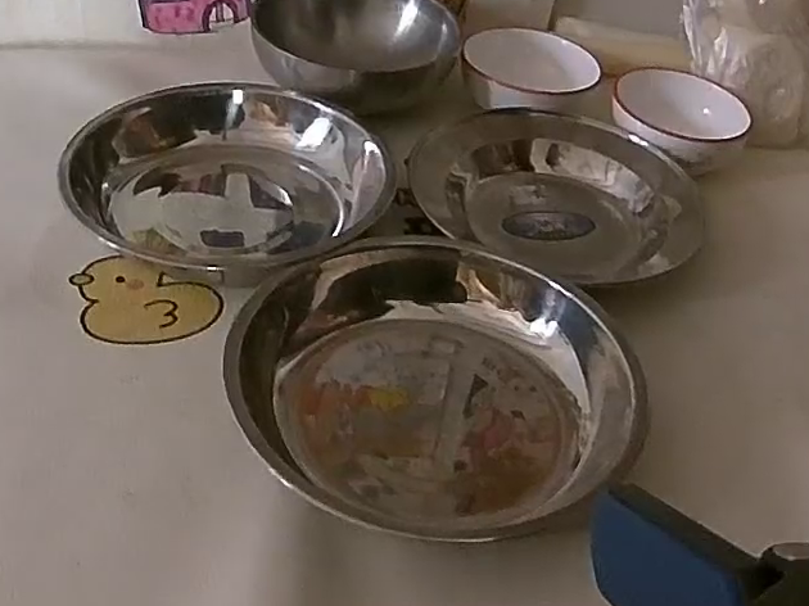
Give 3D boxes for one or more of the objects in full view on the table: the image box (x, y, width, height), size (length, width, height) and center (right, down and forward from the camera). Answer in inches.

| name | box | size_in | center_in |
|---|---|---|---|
| deep stainless steel bowl | [225, 240, 422, 302] | [6.5, 5.4, 0.9] | [0.5, 1.3, 15.6] |

